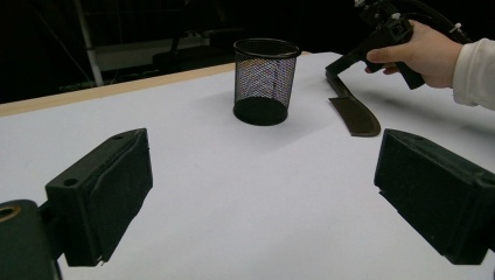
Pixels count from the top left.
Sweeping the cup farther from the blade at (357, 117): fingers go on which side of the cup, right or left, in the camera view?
right
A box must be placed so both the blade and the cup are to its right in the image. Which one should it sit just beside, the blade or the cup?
the cup
